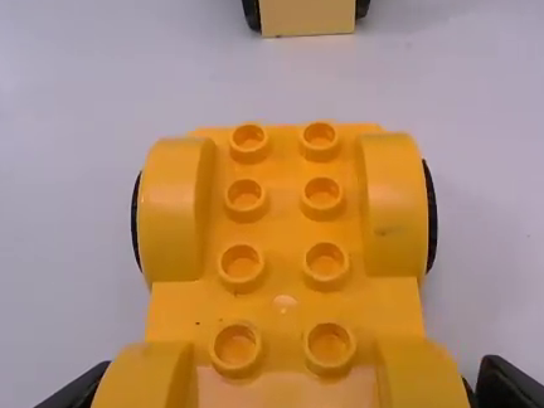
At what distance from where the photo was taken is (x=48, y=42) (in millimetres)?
181

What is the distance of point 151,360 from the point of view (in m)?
0.08

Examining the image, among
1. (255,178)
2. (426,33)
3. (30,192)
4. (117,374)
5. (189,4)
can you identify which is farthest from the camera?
(189,4)

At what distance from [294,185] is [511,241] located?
0.06 meters

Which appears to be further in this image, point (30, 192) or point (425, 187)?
point (30, 192)

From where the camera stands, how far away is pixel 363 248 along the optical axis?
0.10 meters

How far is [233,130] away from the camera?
11.2 cm

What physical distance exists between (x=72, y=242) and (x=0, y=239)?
20 mm

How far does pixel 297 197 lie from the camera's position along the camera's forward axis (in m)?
0.10

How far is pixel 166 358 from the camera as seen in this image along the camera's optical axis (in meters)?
0.08

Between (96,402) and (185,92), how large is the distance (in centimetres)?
10.8

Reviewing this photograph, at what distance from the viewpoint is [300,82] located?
0.519 feet

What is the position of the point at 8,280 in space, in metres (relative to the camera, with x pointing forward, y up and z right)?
(0.124, -0.019, -0.065)

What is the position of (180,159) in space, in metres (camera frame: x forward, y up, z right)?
(0.101, 0.009, -0.018)

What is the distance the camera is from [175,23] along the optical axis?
0.18 m

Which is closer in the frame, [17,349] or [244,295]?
[244,295]

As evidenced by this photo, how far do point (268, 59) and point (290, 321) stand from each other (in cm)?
10.4

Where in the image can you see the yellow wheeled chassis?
(287, 276)
